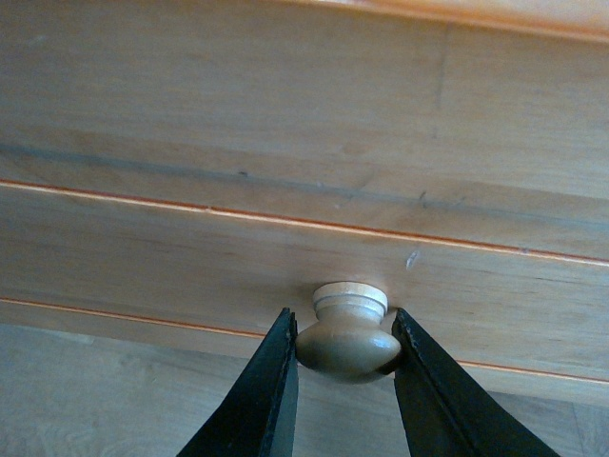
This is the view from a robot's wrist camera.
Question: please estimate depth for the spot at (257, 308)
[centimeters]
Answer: 10.9 cm

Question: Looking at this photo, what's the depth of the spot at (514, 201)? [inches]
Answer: 2.5 in

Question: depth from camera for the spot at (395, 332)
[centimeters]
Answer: 8.7 cm

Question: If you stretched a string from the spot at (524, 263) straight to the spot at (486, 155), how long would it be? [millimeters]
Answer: 30 mm

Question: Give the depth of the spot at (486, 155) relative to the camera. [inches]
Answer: 2.4 in

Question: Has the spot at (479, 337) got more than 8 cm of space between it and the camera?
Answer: Yes

